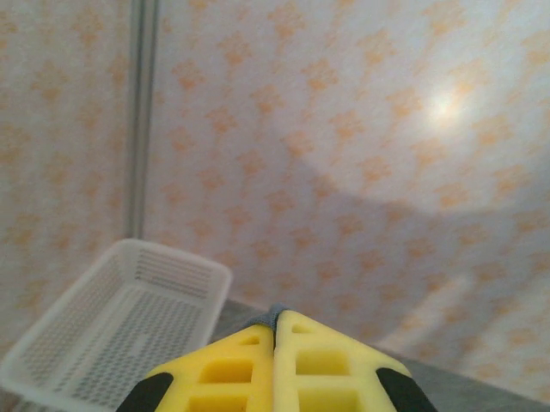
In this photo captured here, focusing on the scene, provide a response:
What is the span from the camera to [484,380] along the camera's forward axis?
78.1cm

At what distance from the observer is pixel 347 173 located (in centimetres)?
61.1

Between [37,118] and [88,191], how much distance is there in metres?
0.176

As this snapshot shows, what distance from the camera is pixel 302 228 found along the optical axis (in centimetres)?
68.5

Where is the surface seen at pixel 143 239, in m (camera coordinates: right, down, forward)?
(-0.293, 0.075, 0.780)

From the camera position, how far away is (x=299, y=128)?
1.929 ft

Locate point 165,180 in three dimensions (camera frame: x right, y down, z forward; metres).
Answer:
(-0.217, -0.054, 0.694)

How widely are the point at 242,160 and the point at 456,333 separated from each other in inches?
23.42

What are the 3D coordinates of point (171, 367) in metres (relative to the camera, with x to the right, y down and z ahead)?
(-0.019, 0.031, 0.065)

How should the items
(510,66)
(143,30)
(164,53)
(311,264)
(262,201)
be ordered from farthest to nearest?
(311,264)
(262,201)
(164,53)
(143,30)
(510,66)

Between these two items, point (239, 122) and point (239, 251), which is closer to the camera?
point (239, 122)

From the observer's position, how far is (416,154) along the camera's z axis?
570mm

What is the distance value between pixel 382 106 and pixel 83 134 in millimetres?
467

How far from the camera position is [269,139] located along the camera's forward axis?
609mm

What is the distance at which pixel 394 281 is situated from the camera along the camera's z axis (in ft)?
2.305

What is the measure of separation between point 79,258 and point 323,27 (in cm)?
57.0

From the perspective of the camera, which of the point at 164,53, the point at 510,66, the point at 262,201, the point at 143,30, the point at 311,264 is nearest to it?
the point at 510,66

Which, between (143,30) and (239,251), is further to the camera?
(239,251)

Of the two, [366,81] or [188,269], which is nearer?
[366,81]

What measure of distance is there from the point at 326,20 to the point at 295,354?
1.765 ft

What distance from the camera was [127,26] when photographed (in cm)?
52.0

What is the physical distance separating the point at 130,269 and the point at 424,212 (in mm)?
621

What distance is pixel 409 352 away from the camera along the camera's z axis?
2.569ft
